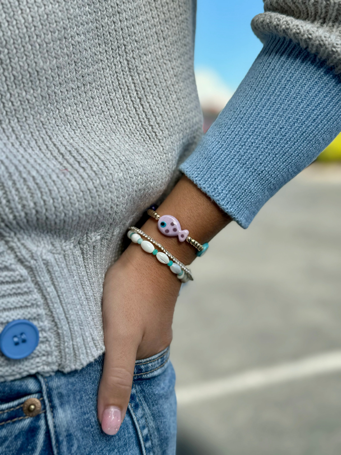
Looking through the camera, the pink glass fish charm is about 13.8 inches away.
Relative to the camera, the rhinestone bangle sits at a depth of 13.9 inches.
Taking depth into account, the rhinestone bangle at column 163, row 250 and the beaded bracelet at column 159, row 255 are 0.2 inches apart.
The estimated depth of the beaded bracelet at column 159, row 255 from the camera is 13.8 inches.
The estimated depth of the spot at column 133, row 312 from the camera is 13.2 inches.
